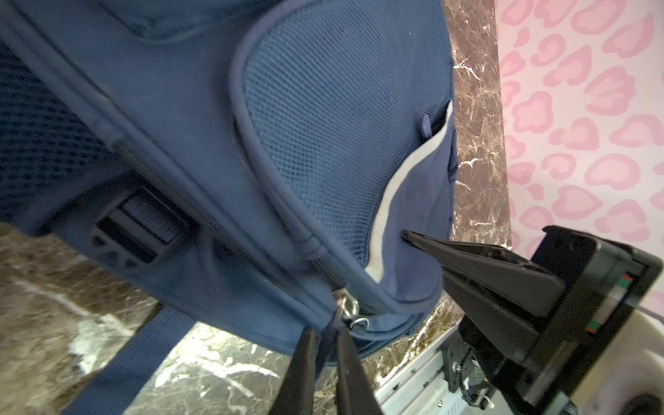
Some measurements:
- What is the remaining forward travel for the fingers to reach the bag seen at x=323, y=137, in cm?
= 3.8
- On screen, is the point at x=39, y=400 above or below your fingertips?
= below
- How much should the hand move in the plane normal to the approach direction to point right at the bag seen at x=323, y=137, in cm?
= 0.1 to the right, then 6.8 up
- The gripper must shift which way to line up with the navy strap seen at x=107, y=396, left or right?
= left
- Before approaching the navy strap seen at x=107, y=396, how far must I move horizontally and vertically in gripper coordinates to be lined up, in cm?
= 12.2 to the left, then 6.2 down
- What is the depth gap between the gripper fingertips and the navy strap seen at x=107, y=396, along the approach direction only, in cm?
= 1.3
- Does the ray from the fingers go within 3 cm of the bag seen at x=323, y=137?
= no
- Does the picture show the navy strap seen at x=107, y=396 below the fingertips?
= yes
